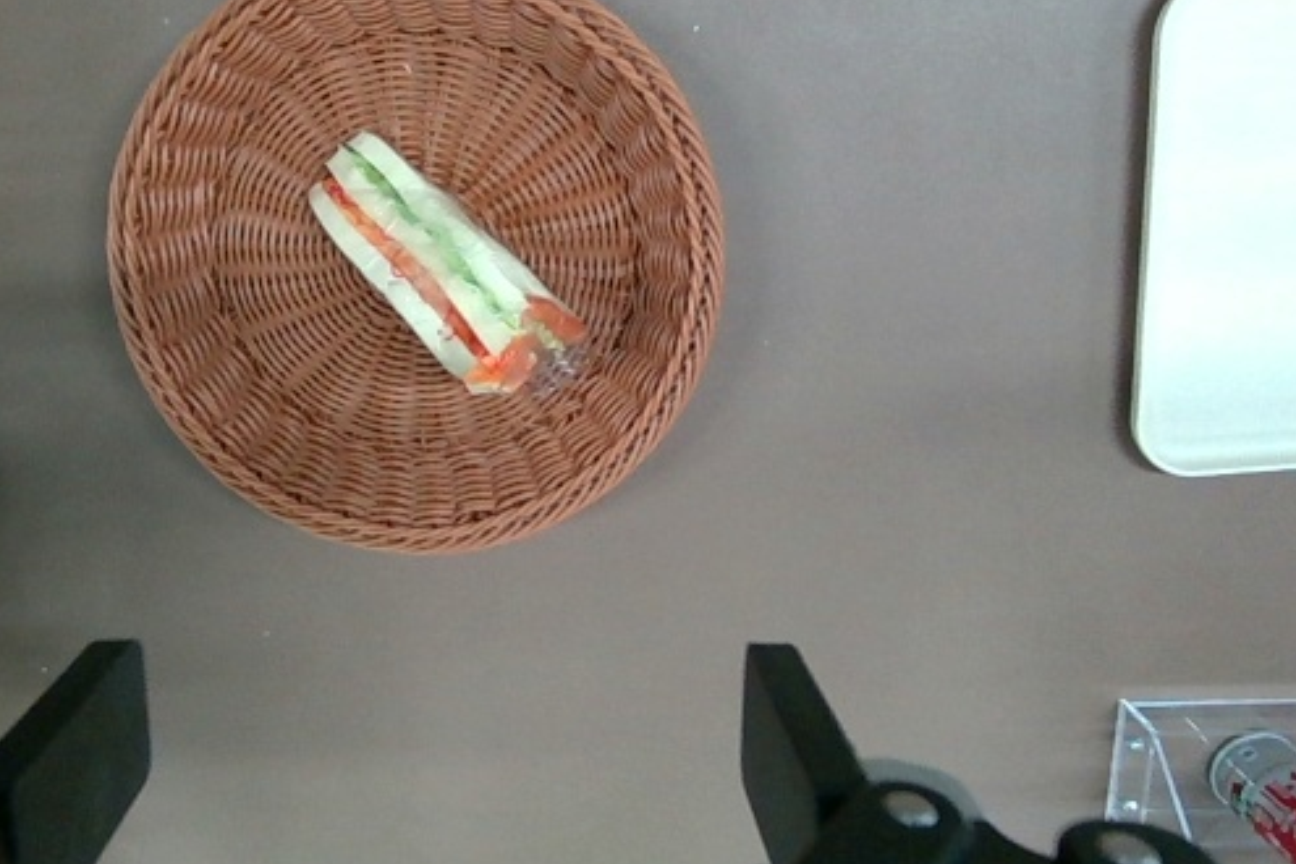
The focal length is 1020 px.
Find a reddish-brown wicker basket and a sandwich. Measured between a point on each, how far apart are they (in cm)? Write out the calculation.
Reddish-brown wicker basket: at (181, 291), depth ≈ 51.4 cm
Sandwich: at (443, 270), depth ≈ 43.5 cm
Offset in the image plane ≈ 14.0 cm
Depth offset = 51.4 - 43.5 = 7.9 cm
Distance = √(offset in the image plane² + depth offset²) = √(14.0² + 7.9²) = 16.1 cm
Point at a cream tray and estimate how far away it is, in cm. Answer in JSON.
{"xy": [1252, 216], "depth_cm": 52.0}
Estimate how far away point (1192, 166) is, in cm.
51.4
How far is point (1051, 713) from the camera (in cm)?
58.9
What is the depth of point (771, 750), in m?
0.129
